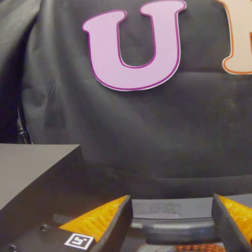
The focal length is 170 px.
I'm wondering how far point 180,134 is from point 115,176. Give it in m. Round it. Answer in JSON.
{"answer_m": 0.31}

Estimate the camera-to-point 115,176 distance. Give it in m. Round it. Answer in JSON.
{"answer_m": 0.61}

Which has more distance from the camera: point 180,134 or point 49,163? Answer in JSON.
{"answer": "point 180,134"}

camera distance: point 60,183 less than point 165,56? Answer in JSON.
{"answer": true}

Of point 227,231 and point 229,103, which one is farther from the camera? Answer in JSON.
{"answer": "point 229,103"}

